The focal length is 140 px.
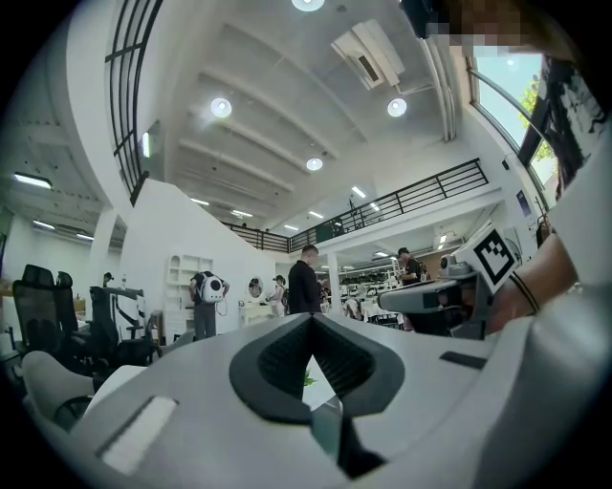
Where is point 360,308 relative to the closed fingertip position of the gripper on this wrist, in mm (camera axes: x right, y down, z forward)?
(1068, 1324, 2632)

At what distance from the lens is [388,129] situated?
401.6cm

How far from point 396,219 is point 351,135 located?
3666 millimetres

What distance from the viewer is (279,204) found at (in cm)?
827.7

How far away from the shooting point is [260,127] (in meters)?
4.148

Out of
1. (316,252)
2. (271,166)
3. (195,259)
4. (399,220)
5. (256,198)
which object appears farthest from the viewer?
(256,198)

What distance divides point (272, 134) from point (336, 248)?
4.839m

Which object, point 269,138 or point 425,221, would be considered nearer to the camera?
point 425,221

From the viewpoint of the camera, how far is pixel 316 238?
6220mm

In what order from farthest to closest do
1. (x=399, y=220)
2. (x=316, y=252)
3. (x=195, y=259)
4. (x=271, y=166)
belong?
1. (x=271, y=166)
2. (x=399, y=220)
3. (x=195, y=259)
4. (x=316, y=252)

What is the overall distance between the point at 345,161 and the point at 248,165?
4.139 metres

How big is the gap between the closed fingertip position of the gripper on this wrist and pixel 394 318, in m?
2.946

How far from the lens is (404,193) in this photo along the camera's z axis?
3.855 meters

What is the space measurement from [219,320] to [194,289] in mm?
1477

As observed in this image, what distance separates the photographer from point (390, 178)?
13.860ft

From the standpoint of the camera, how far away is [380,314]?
2.270 meters

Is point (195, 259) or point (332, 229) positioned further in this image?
point (332, 229)

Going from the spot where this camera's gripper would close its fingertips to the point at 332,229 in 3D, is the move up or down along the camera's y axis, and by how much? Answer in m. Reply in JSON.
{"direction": "up", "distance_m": 0.574}

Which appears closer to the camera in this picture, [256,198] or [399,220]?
[399,220]

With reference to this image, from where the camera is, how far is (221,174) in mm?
5602

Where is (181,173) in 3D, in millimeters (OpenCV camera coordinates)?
(-5735, -3150, 4908)

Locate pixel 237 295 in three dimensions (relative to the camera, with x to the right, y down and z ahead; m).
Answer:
(-1.869, 1.411, 3.492)

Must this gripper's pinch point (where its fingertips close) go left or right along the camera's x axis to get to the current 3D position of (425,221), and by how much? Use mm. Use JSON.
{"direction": "right", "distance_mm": 3033}

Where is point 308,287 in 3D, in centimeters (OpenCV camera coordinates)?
(0.4, 48.1, 152.1)

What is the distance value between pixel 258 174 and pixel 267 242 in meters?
3.120

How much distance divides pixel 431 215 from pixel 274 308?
15.706 feet

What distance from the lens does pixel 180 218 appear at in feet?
9.132
